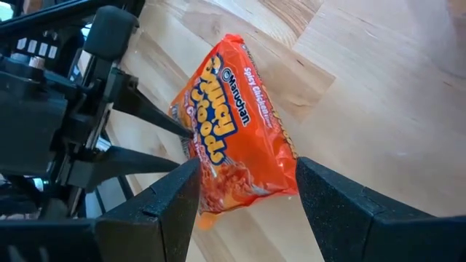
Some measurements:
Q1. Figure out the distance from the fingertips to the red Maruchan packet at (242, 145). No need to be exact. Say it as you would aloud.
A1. Three inches.

